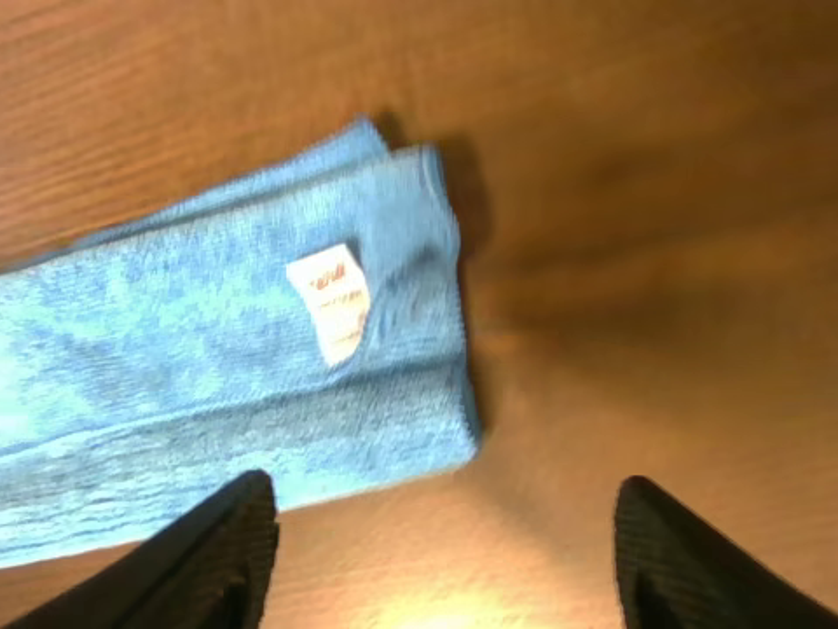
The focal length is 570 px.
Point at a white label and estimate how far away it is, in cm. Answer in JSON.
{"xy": [325, 273], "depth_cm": 18.4}
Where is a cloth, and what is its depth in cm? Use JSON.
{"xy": [110, 376], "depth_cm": 20.1}
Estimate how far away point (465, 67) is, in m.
0.20
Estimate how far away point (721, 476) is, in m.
0.17
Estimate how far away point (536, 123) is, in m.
0.19
